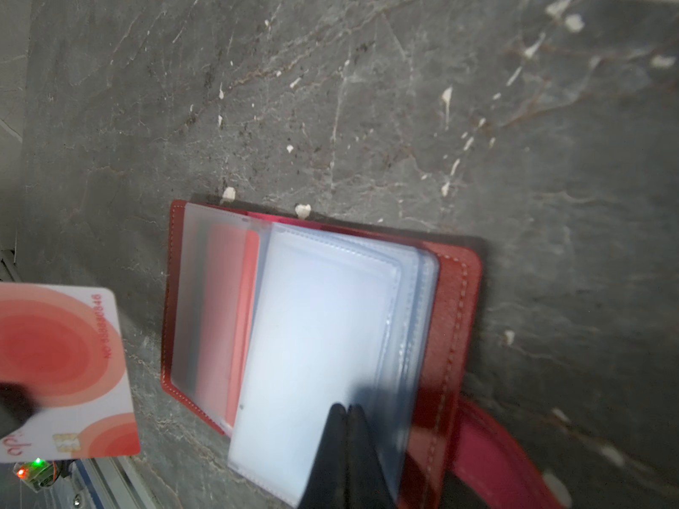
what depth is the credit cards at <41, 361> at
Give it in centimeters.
10.7 centimetres
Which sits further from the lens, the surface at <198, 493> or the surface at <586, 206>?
The surface at <198, 493>
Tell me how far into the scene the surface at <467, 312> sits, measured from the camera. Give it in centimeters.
7.7 centimetres
